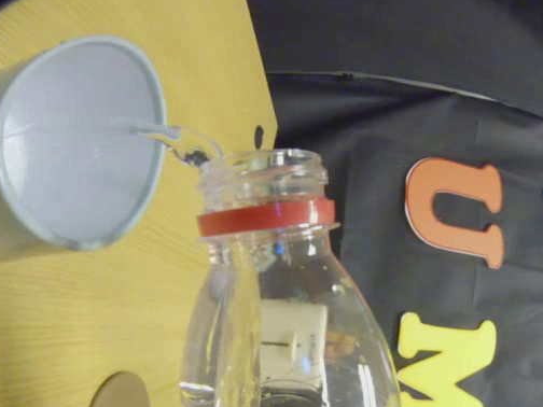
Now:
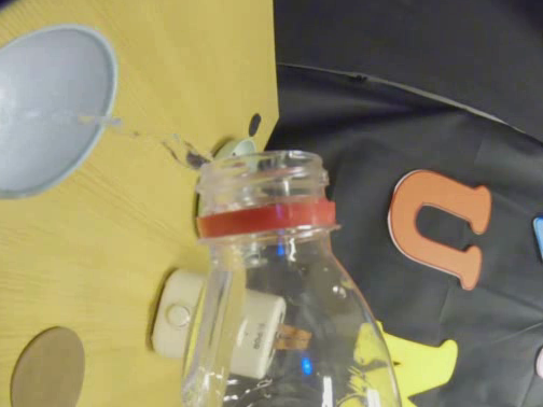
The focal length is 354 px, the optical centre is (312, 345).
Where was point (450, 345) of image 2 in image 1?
[488, 325]
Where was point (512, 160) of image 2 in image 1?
[510, 136]
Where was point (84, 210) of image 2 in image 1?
[122, 249]
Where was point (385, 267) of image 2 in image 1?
[411, 259]
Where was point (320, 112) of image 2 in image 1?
[317, 115]
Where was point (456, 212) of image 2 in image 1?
[469, 194]
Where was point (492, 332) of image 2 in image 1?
[526, 306]
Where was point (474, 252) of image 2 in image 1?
[494, 231]
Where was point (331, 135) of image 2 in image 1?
[334, 136]
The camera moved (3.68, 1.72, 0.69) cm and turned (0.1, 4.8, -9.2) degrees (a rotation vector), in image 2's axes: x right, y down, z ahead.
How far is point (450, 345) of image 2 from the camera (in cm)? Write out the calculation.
Match in image 1: (488, 325)
Lens distortion: too large to triangulate
Depth: about 89.9 cm
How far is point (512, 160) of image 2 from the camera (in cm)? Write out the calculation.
Match in image 1: (510, 136)
Lens distortion: too large to triangulate
Depth: about 85.4 cm
